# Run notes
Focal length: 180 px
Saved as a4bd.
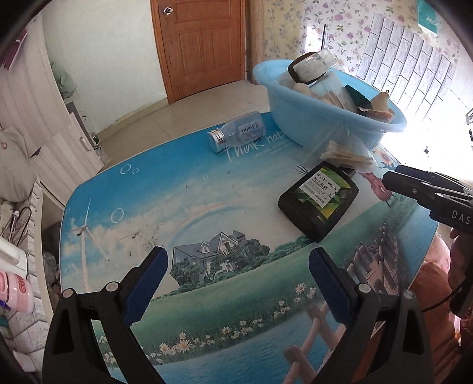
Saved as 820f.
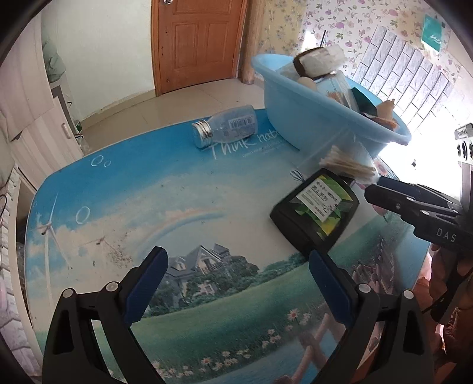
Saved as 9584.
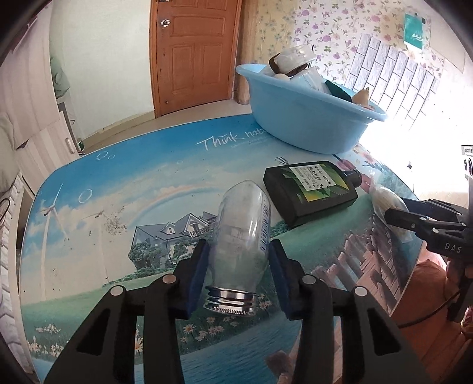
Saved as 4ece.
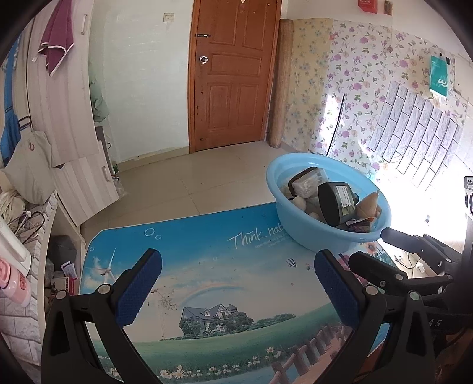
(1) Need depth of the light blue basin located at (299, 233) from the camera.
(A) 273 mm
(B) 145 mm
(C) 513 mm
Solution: A
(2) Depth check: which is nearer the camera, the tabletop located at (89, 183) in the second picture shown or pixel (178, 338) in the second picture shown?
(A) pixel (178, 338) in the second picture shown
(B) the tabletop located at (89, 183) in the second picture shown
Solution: A
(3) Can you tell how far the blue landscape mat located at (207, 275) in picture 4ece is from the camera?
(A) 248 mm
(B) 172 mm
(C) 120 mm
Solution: A
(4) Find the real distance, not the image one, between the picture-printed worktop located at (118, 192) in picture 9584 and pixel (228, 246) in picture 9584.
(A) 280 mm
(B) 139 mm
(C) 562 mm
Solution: B
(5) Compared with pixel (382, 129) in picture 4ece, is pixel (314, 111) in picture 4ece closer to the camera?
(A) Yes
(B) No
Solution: B
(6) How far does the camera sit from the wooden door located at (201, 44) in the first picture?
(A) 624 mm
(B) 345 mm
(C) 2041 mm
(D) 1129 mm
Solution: D
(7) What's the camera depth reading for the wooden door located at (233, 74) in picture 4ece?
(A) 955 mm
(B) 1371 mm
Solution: B
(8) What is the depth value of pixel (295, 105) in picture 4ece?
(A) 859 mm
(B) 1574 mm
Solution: B
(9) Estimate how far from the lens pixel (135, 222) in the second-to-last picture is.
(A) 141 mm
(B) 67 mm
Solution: A
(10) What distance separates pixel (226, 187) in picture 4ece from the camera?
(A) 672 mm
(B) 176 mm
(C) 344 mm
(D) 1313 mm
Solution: D
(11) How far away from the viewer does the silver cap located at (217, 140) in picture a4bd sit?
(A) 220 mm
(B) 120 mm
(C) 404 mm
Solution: A
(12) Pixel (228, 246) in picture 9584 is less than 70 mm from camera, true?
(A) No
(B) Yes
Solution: A
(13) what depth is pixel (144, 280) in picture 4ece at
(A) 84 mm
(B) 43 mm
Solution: A
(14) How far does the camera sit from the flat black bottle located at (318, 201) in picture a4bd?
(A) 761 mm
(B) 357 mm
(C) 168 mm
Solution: C
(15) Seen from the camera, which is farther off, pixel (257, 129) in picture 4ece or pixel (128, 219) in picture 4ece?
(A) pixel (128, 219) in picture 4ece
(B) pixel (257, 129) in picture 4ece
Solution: B
